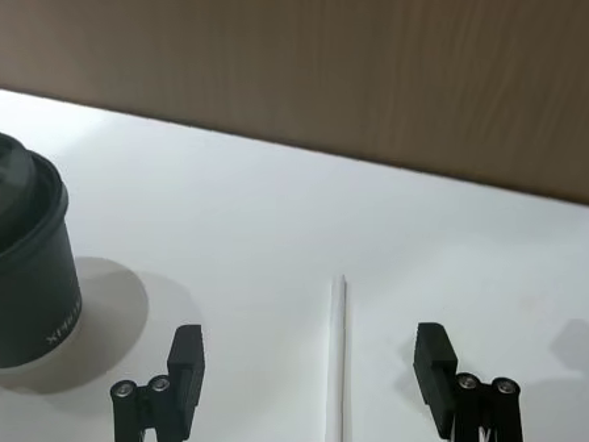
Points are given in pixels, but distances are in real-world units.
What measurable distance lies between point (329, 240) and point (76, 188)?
0.19 m

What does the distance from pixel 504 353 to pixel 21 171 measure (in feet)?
0.87

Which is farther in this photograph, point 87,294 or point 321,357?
point 87,294

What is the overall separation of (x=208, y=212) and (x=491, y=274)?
0.19 metres

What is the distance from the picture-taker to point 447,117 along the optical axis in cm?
36.6

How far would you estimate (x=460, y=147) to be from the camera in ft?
1.24

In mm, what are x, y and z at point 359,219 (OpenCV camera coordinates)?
(45, -1, 366)

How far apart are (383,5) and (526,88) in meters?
0.11

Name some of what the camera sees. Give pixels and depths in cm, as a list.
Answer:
- straw [338, 362]: 28.3 cm

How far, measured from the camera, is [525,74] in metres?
0.33

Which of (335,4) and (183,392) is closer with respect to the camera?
(183,392)

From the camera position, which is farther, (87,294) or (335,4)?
(335,4)

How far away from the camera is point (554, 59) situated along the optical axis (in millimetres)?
317

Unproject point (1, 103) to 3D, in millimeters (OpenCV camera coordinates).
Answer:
(-268, -108, 461)

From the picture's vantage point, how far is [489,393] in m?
0.14

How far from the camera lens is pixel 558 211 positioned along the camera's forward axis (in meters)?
0.37

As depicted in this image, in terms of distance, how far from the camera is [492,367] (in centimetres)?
28.5

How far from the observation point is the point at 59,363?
275 mm
